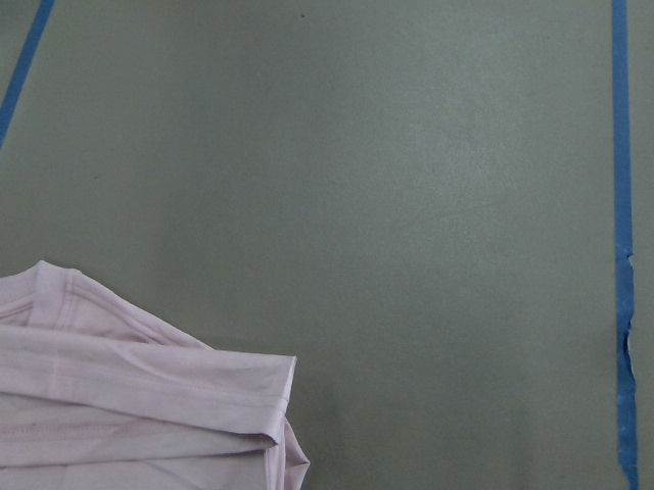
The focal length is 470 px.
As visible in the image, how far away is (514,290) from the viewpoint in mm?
273

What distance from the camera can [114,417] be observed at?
25.9cm

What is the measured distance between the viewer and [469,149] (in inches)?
11.73

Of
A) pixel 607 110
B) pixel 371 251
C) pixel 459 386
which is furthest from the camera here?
pixel 607 110

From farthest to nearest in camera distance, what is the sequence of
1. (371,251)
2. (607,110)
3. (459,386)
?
(607,110), (371,251), (459,386)

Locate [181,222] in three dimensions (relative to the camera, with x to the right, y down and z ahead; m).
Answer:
(-0.090, -0.013, 0.290)

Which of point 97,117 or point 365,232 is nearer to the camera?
point 365,232

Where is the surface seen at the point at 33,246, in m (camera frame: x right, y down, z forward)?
(-0.181, 0.002, 0.289)

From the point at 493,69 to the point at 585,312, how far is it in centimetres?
16.5

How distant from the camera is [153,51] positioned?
12.79 inches

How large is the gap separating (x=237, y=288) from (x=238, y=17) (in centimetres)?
19.2

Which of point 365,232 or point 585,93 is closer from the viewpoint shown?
point 365,232

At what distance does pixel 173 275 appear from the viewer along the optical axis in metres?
0.282

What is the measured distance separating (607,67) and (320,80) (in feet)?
0.624

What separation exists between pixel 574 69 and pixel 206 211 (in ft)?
0.843

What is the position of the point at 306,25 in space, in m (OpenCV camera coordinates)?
(-0.015, -0.152, 0.327)

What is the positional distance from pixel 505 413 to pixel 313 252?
13.9 centimetres

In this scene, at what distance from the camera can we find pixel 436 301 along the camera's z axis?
0.894 feet

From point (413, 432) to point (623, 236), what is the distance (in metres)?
0.169

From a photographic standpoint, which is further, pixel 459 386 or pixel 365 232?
pixel 365 232

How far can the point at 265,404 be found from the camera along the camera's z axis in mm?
250

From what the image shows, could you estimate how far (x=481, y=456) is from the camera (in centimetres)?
24.9

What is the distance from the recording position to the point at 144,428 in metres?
0.257
